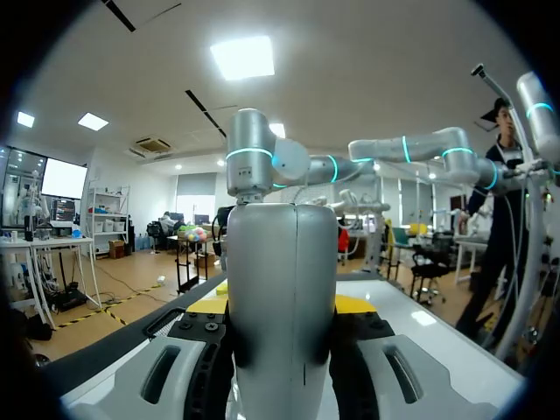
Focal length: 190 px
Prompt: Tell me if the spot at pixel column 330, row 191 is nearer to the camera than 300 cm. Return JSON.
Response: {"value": false}

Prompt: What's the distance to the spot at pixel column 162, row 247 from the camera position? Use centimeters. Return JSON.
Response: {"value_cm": 431.9}

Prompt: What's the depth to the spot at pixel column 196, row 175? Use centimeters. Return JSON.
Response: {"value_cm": 499.4}

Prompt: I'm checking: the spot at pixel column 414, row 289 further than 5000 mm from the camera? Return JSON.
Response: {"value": false}

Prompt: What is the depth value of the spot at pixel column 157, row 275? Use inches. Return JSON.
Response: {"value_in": 97.1}

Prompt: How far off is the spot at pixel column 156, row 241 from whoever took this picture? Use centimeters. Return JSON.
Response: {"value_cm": 427.0}

